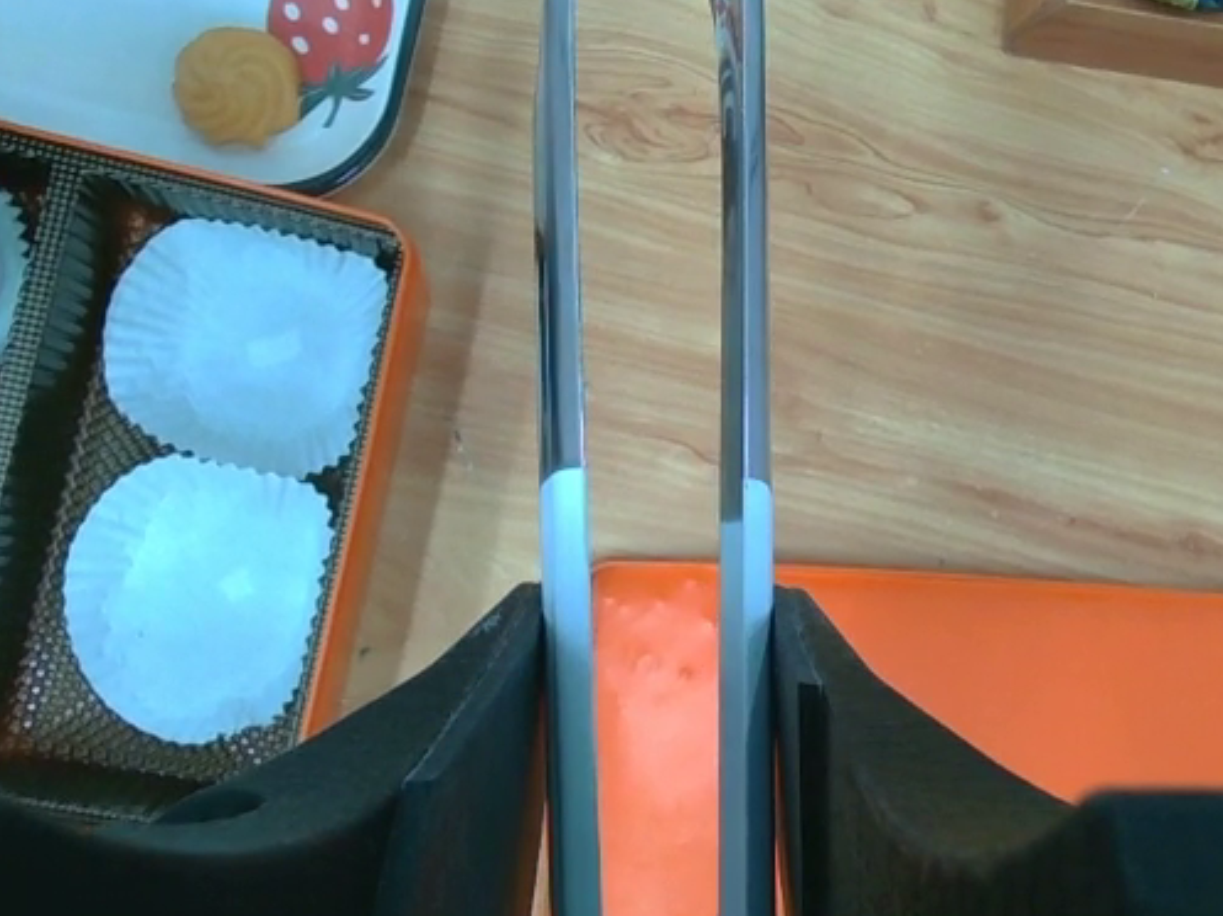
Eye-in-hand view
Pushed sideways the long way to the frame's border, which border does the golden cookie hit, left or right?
Right.
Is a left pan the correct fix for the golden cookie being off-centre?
Yes.
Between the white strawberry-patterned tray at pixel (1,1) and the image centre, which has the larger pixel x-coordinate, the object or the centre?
The centre.
